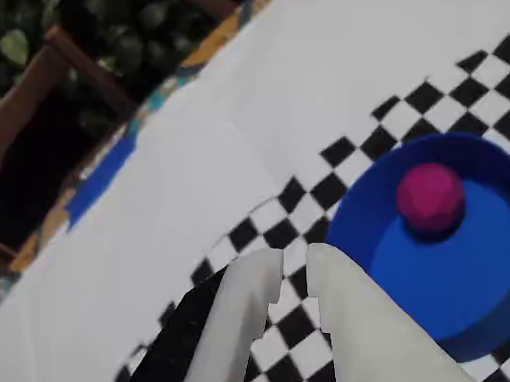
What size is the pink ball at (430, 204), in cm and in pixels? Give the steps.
Actual size: about 3.2 cm
Edge pixels: (430, 163), (430, 233)
Size in pixels = 233 - 163 = 70 px
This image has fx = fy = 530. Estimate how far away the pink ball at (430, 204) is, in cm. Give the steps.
Depth = focal length * actual size / size in pixels = 530 * 3.2 / 70 = 24.2 cm
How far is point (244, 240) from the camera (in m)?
0.328
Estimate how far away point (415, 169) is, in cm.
23.9
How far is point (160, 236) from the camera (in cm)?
39.3
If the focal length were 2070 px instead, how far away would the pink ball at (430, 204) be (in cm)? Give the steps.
Depth = focal length * actual size / size in pixels = 2070 * 3.2 / 70 = 94.6 cm
